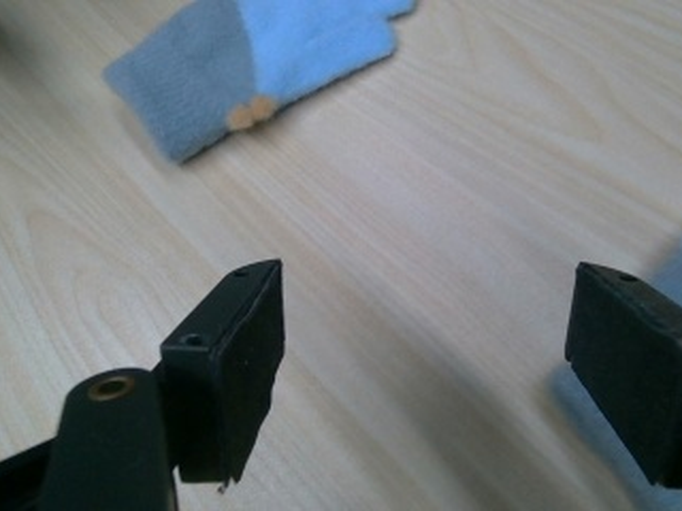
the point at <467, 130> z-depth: 172 mm.
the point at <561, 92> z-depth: 171 mm.
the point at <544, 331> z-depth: 140 mm.
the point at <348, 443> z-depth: 139 mm.
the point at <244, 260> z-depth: 169 mm.
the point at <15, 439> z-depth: 160 mm.
